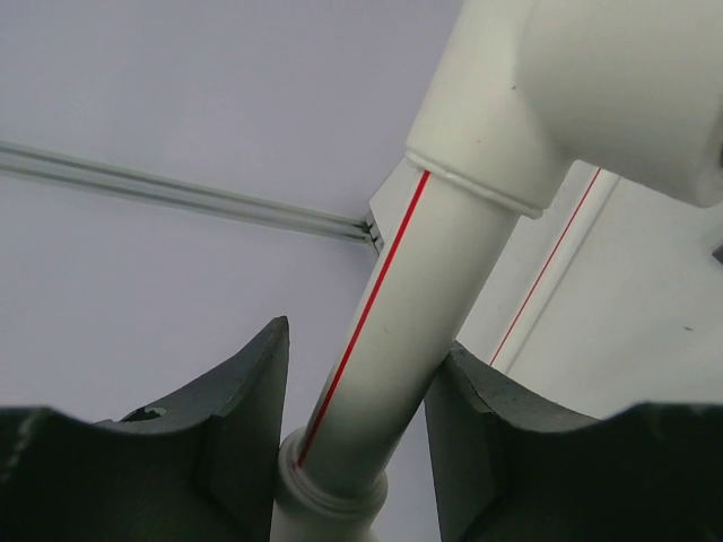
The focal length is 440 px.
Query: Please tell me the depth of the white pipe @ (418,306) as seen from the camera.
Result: 10.0 cm
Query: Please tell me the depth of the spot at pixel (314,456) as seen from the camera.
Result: 11.6 cm
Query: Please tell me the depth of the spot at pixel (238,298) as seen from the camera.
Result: 60.1 cm
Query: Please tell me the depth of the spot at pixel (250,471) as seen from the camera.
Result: 9.1 cm
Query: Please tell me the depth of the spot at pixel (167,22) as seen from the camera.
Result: 45.0 cm
